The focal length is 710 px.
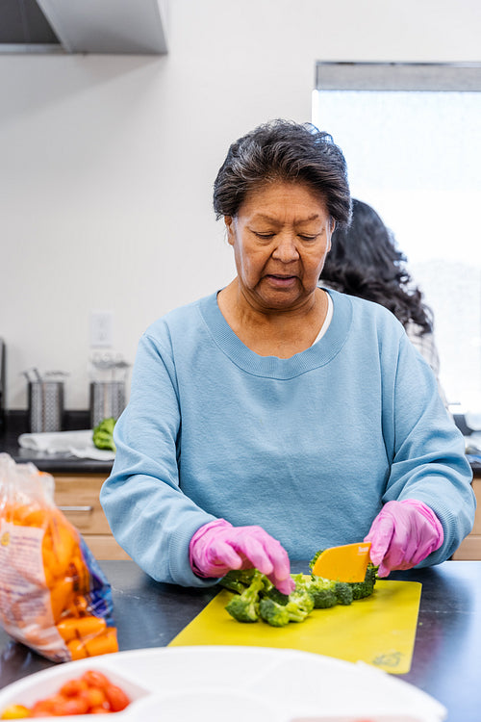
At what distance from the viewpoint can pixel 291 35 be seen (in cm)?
258

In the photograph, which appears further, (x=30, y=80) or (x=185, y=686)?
(x=30, y=80)

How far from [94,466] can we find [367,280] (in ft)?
3.22

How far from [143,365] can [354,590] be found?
515mm

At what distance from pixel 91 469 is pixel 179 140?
127 cm

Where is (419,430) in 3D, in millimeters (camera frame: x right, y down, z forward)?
(293, 114, 1161)

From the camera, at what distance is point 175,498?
102 cm

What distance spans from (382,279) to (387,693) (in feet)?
5.68

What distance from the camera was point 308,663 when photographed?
63 centimetres

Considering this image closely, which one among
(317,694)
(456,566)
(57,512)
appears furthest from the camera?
(456,566)

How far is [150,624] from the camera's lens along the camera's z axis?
2.79 ft

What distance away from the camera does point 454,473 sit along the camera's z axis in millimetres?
1112

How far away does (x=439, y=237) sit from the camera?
2.73m

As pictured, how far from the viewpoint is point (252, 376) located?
48.4 inches

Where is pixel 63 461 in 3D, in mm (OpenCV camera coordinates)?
(-517, 293, 2072)

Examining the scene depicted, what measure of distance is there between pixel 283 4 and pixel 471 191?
983 millimetres

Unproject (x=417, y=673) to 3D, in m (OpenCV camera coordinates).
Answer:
(0.18, 0.32, 0.72)

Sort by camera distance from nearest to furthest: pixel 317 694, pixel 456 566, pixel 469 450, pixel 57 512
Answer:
pixel 317 694
pixel 57 512
pixel 456 566
pixel 469 450

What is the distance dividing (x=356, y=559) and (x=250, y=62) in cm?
213

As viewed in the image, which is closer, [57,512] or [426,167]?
[57,512]

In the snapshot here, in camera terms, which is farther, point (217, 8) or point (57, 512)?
point (217, 8)

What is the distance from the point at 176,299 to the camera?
2637mm

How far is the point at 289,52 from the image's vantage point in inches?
102
